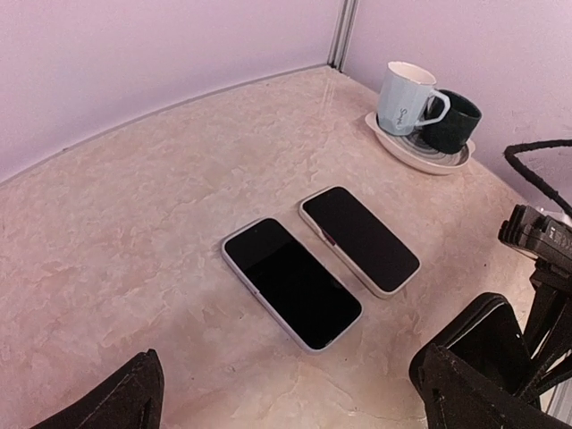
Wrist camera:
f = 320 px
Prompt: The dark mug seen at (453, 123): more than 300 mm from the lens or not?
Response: yes

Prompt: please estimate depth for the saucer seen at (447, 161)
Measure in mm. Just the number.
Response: 487

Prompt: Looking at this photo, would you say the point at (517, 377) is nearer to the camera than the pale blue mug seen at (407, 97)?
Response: yes

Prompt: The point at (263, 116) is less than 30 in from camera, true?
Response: yes

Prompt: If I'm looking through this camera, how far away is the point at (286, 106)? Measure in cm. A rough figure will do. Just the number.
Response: 54

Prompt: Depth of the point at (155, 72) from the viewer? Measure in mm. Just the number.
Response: 467

